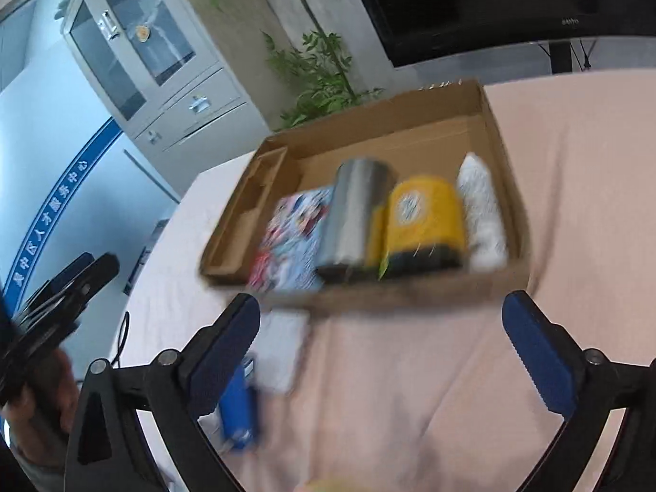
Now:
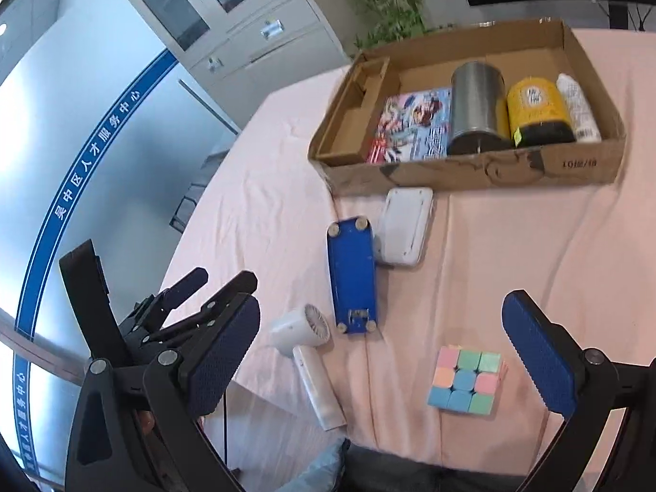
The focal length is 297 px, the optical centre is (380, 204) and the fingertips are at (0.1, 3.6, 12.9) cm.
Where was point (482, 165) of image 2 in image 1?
[353, 294]
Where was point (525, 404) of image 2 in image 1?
out of view
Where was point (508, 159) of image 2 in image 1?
[377, 291]
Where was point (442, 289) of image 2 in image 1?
[315, 424]
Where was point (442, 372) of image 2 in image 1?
out of view
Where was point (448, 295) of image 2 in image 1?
[320, 433]
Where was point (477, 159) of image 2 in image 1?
[344, 289]
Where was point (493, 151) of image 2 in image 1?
[359, 283]
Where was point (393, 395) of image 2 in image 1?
out of view
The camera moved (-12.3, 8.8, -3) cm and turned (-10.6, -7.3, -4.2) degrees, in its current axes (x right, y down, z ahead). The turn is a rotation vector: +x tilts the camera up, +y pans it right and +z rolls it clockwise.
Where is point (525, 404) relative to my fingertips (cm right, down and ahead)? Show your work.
Match in image 1: out of view, so can't triangulate
Depth by eye: about 23.0 cm
Right of the camera: about 15.2 cm
Down from the camera: about 20.9 cm
Offset = (right, down, depth) - fingertips = (15.2, 20.9, 23.0) - (0.1, 3.6, 12.9) = (15.1, 17.3, 10.1) cm
Is that point where the fingertips would close? no
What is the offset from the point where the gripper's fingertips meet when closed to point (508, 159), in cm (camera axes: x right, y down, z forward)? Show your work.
Match in image 1: (377, 291)
Lens distortion: too large to triangulate
Depth by eye: about 32.7 cm
Right of the camera: about 15.2 cm
Down from the camera: about -5.3 cm
Offset = (right, down, depth) - fingertips = (15.2, -5.3, 32.7) - (0.1, 3.6, 12.9) = (15.1, -8.9, 19.8) cm
Is that point where the fingertips would close? no
